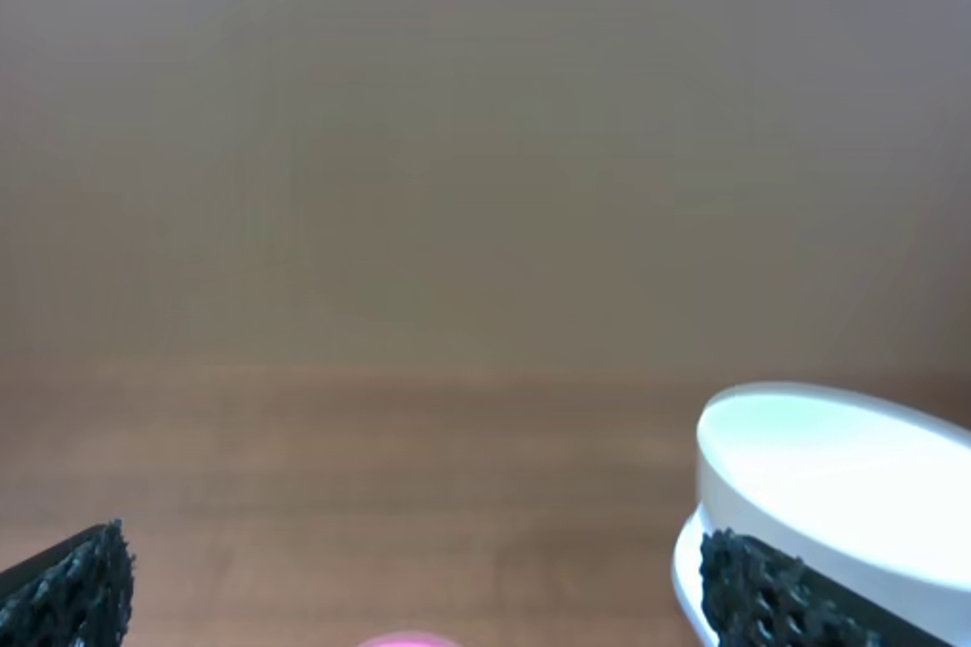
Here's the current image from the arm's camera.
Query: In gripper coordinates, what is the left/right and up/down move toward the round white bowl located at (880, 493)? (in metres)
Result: Right by 0.277 m; down by 0.177 m.
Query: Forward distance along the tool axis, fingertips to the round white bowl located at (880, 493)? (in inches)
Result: 9.0 in.
